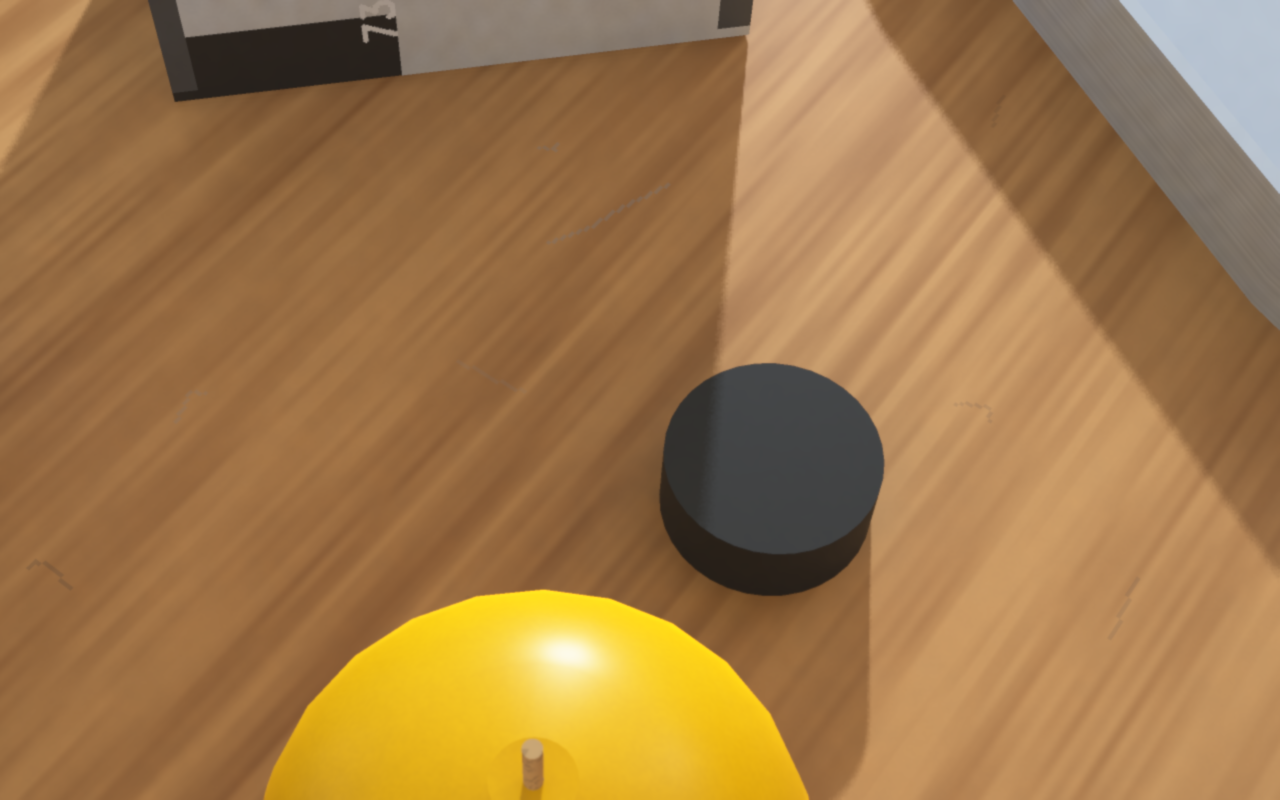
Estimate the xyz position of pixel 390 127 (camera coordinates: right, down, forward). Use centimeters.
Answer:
(-5.0, -5.4, 36.9)

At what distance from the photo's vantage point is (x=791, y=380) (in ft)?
1.055

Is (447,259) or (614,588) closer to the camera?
(614,588)

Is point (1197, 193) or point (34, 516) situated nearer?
point (34, 516)

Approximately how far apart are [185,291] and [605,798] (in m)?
0.162

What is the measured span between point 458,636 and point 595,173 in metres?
0.146

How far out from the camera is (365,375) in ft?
1.108

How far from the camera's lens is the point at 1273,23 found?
389mm

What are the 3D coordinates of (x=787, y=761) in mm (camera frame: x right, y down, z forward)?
(20, 48, 247)

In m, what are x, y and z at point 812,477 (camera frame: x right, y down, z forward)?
(0.029, 0.013, 0.311)

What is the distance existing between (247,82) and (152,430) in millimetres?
79

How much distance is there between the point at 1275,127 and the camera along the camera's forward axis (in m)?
0.374

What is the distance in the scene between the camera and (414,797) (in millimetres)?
224

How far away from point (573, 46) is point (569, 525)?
10.9 cm

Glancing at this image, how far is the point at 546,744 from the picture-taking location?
22.6 cm

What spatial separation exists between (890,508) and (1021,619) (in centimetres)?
3.0

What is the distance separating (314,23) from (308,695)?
133 millimetres

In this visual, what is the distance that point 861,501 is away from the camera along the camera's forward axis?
0.309m

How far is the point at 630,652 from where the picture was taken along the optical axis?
9.42 inches

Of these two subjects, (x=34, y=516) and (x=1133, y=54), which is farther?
(x=1133, y=54)

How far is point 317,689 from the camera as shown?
30.5 cm
